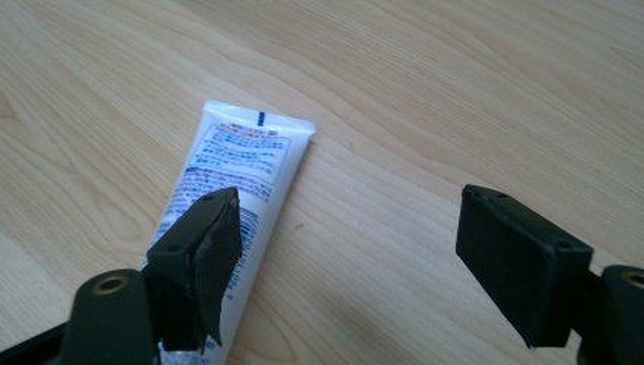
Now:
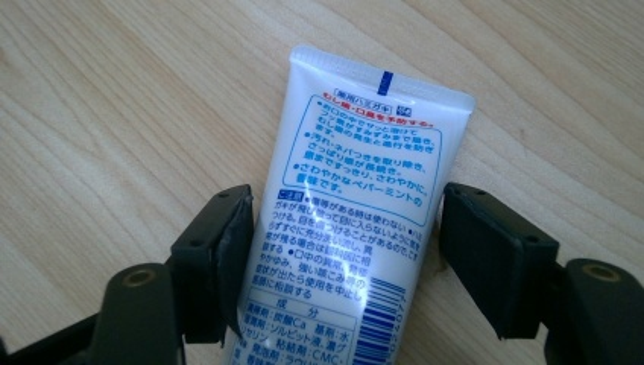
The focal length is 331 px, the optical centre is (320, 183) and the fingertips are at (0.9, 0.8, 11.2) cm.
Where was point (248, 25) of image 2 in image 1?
[181, 93]
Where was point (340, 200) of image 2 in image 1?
[220, 170]
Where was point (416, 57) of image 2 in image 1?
[285, 107]
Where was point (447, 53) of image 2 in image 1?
[304, 104]
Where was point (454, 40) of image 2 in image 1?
[309, 97]
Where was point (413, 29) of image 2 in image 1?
[283, 92]
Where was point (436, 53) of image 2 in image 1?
[297, 105]
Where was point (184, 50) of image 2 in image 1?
[138, 108]
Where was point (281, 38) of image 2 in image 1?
[201, 99]
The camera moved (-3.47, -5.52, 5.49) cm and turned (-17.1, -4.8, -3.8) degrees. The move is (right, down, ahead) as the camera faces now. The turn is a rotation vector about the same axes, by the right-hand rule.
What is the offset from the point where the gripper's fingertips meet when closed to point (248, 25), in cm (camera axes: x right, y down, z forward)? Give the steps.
Match in image 1: (181, 93)
Lens distortion: small
Corrected for the turn = (181, 93) rotated by (17.1, 4.8, 3.8) degrees = (206, -31)
Shift in y = -31 - 25 = -56 px
Pixels from centre = -31 - 183 = -214 px
Depth = (focal length * move down - pixels from centre * move ahead) / shift = (331 * (-5.52) - (-214) * 5.49) / (-56) = (-1827.12 - (-1174.86)) / (-56) = -652.26 / (-56) = 11.6 cm
Right of the camera = (x - centre x) * depth / focal length = (248 - 320) * 11.6 / 331 = -2.5 cm
Down from the camera = (y - centre y) * depth / focal length = (25 - 183) * 11.6 / 331 = -5.5 cm
From the fingertips = (right, down, depth) - fingertips = (-2.5, -5.5, 11.6) - (0.9, 0.8, 11.2) = (-3.4, -6.3, 0.4) cm
Between the fingers? no
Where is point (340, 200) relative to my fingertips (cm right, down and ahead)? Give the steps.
Match in image 1: (220, 170)
Lens distortion: small
Corrected for the turn = (220, 170) rotated by (17.1, 4.8, 3.8) degrees = (249, 62)
Shift in y = 62 - 200 = -138 px
Pixels from centre = 62 - 183 = -121 px
Depth = (focal length * move down - pixels from centre * move ahead) / shift = (331 * (-5.52) - (-121) * 5.49) / (-138) = (-1827.12 - (-664.29)) / (-138) = -1162.83 / (-138) = 8.4 cm
Right of the camera = (x - centre x) * depth / focal length = (340 - 320) * 8.4 / 331 = 0.5 cm
Down from the camera = (y - centre y) * depth / focal length = (200 - 183) * 8.4 / 331 = 0.4 cm
From the fingertips = (right, down, depth) - fingertips = (0.5, 0.4, 8.4) - (0.9, 0.8, 11.2) = (-0.4, -0.4, -2.8) cm
Between the fingers? maybe
